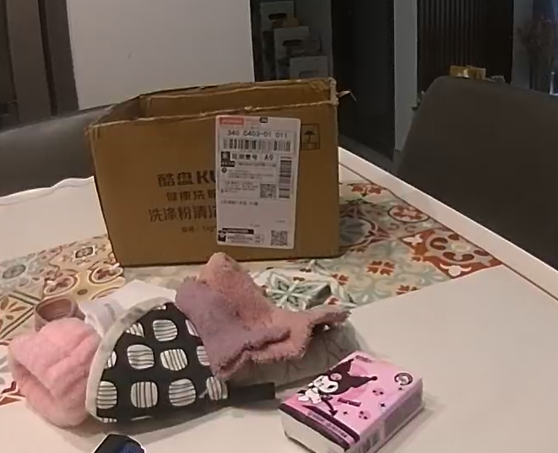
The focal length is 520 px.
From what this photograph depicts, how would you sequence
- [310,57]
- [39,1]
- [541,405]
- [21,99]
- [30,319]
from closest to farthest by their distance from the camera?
[541,405] < [30,319] < [39,1] < [21,99] < [310,57]

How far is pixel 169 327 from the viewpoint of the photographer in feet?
1.106

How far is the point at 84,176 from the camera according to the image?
874 mm

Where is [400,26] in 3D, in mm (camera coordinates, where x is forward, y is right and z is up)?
(2761, 652, 1154)

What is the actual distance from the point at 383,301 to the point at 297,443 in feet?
0.536

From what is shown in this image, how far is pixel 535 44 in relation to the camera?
2.660 metres

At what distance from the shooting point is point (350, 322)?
39.4cm

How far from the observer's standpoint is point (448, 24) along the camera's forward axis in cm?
261.6

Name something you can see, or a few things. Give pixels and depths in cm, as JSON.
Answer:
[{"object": "pink tissue pack", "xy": [353, 411], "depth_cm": 26.7}]

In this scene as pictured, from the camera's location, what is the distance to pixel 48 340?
1.007 feet

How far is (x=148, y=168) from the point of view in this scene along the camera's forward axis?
467mm

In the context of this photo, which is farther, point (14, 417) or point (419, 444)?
point (14, 417)

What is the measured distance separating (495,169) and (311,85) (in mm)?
245

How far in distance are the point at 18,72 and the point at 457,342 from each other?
1764mm

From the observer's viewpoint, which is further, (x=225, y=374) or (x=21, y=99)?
(x=21, y=99)

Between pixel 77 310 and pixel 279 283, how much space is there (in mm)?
179

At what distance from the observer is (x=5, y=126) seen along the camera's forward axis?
5.533 ft

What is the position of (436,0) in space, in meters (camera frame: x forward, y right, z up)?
(2.546, 0.799, 1.247)
